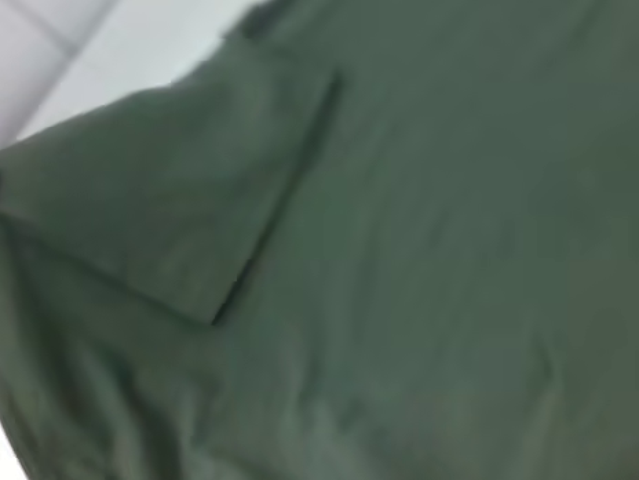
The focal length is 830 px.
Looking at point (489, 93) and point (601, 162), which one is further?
point (489, 93)

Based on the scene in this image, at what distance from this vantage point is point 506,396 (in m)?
0.33

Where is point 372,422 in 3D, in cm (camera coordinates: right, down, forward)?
(2.3, 7.9, 36.3)

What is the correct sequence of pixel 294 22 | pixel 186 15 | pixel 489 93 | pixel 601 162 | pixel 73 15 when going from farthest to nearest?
1. pixel 73 15
2. pixel 186 15
3. pixel 294 22
4. pixel 489 93
5. pixel 601 162

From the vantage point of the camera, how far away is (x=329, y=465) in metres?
0.36

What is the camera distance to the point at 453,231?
0.39 metres

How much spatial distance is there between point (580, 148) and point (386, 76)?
0.499 ft

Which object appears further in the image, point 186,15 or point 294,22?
point 186,15

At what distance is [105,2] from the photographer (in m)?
0.89

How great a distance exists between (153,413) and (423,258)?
170 millimetres

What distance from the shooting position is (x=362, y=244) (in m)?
0.43

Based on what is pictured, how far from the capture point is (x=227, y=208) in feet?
1.64

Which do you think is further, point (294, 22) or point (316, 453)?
point (294, 22)

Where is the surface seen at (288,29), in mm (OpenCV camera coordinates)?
(-22, -148, 588)

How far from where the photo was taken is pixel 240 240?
0.49 meters

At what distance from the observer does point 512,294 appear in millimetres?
351

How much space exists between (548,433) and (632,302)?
0.06 metres

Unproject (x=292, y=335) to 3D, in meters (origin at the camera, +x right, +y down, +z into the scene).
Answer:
(-0.014, 0.049, 0.424)

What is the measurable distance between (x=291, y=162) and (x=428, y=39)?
10.6 cm

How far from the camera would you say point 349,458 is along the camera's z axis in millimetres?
358

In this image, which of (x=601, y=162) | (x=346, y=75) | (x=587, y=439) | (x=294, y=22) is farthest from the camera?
(x=294, y=22)

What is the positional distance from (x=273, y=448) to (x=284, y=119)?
21.4 cm

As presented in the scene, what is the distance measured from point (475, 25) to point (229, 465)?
0.875 ft
